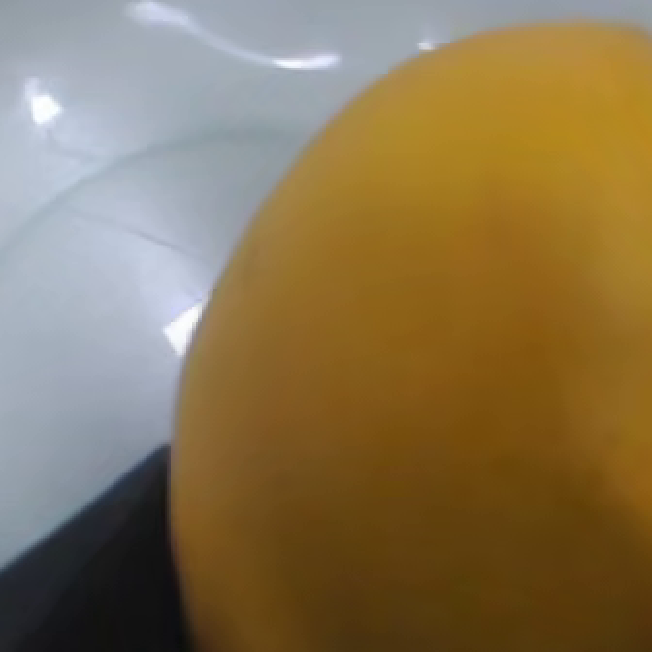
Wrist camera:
| vertical error from the tool axis to the mango at (488, 367), wrist view | 33 millimetres up |
